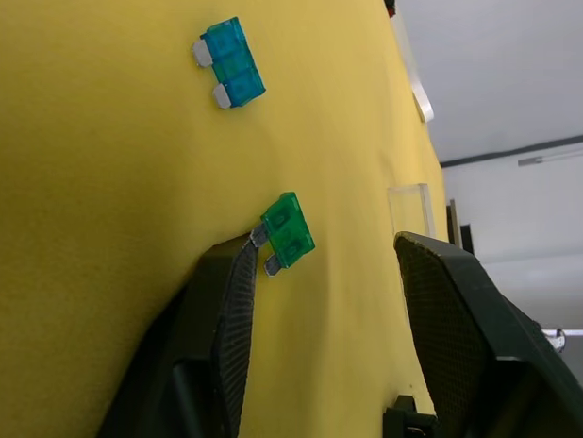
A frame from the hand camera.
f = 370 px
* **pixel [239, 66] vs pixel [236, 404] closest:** pixel [236, 404]
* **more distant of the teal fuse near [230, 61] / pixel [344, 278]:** pixel [344, 278]
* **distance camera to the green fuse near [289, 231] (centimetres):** 10.0
